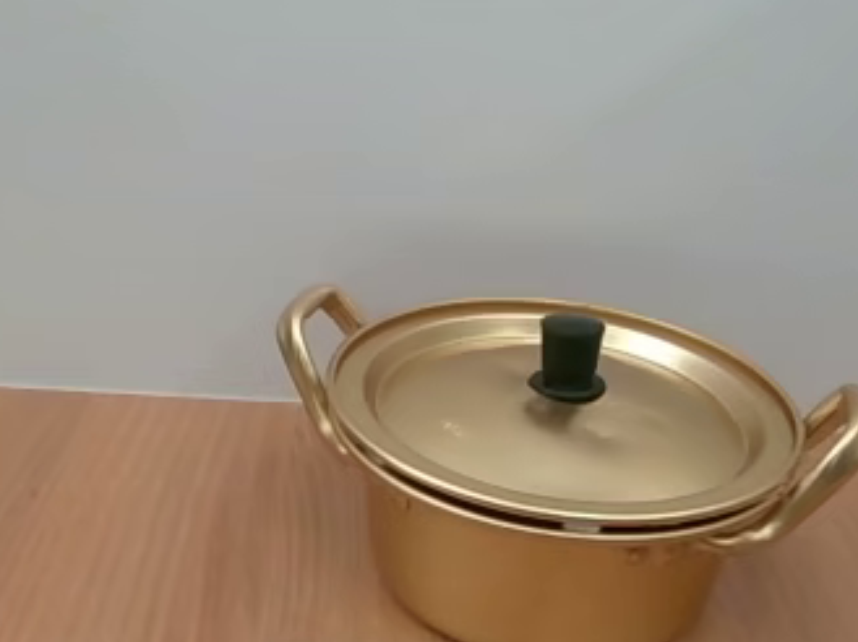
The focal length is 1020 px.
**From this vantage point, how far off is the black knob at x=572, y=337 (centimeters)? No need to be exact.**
It's about 34 centimeters away.

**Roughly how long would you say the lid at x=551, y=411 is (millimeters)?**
About 160 millimeters, I think.

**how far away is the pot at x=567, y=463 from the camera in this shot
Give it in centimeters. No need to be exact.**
Around 32 centimeters.

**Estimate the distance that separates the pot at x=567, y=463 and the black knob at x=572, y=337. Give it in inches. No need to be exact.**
Looks like 2 inches.

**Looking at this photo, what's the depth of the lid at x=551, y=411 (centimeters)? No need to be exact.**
That's 34 centimeters.

